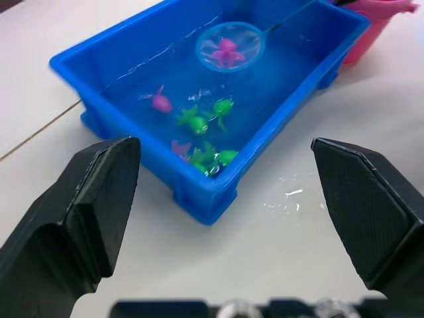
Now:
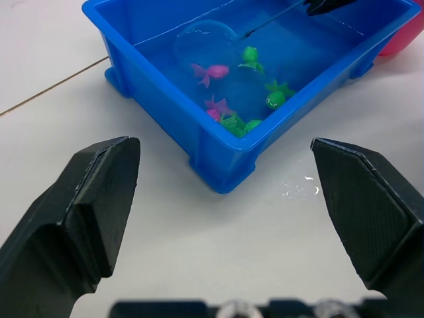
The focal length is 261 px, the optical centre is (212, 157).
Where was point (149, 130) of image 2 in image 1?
hidden
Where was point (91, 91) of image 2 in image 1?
[68, 136]
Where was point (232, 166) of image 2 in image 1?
[213, 201]
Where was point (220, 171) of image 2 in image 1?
[203, 206]
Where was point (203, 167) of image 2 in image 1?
[187, 202]
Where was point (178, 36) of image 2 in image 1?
[148, 72]
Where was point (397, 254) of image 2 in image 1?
on the gripper
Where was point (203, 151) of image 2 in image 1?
[183, 189]
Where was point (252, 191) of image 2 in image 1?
[238, 216]
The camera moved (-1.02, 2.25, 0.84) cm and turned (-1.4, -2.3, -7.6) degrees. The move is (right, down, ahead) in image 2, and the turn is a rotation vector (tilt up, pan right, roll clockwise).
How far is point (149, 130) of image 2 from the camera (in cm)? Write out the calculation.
In image 1: hidden, so can't triangulate
Estimated depth ~ 26.0 cm
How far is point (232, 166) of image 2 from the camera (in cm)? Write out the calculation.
In image 1: (213, 201)
Lens distortion: small
Corrected for the turn = (213, 201) rotated by (1.4, 2.3, 7.6) degrees = (218, 195)
Parallax in y = 195 - 166 = 29 px
Pixels from centre = 195 - 157 = 38 px
Depth = (focal length * move down - pixels from centre * move ahead) / parallax = (261 * 2.25 - 38 * 0.84) / 29 = (587.25 - 31.92) / 29 = 555.33 / 29 = 19.1 cm
